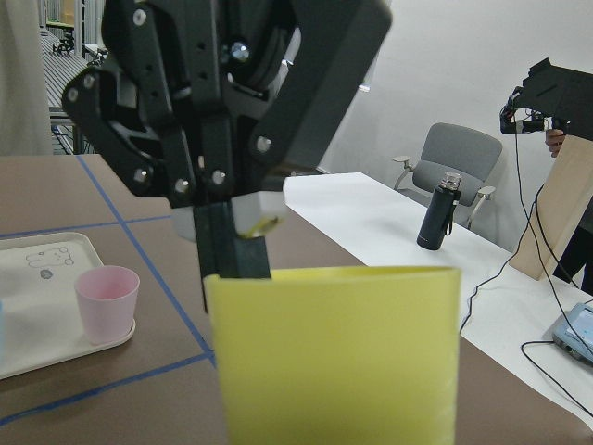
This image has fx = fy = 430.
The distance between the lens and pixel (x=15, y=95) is 57 inches.
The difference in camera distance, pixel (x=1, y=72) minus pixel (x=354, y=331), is 51 inches.
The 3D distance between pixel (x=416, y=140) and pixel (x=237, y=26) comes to 118 inches.
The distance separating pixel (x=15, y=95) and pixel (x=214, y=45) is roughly 65 inches.
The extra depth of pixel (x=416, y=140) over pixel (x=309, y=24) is 112 inches.
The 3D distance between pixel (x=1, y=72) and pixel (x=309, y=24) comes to 66 inches.
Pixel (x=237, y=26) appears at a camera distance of 6 inches.
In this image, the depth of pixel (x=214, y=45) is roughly 6 inches.
